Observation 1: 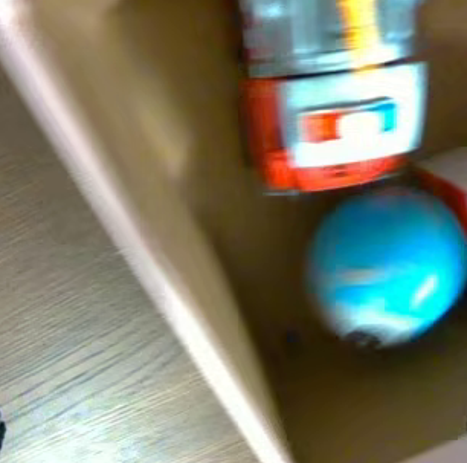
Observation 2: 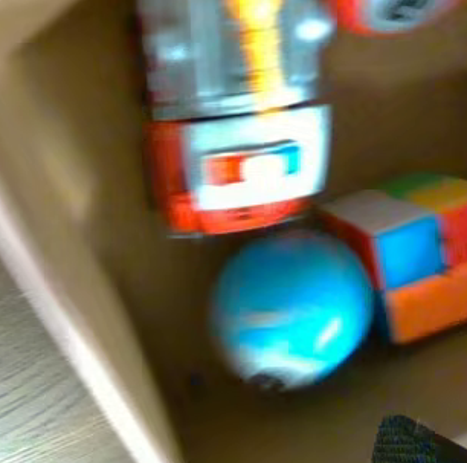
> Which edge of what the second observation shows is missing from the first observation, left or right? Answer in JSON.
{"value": "right"}
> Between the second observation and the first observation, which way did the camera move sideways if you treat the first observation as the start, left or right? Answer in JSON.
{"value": "right"}
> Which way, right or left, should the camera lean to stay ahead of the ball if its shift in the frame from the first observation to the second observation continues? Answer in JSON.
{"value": "left"}
